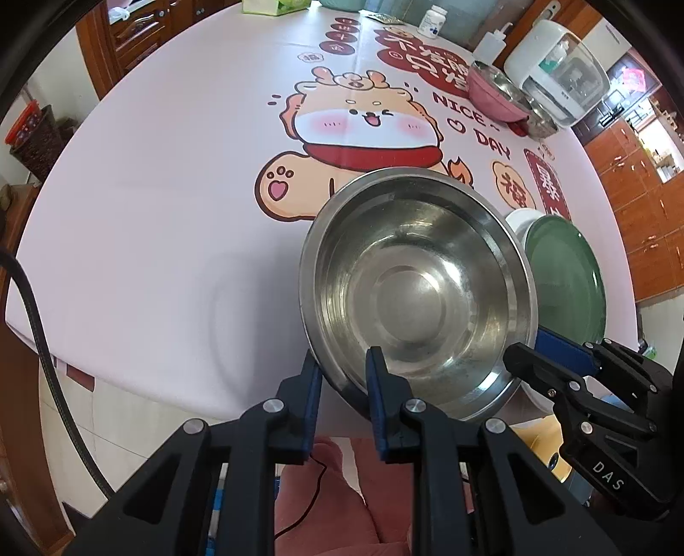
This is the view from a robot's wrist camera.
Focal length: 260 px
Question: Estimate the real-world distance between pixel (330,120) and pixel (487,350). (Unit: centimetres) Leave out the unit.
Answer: 24.1

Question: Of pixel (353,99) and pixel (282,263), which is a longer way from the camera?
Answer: pixel (353,99)

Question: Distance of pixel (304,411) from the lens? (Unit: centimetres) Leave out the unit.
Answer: 7.8

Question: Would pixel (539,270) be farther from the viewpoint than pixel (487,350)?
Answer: yep

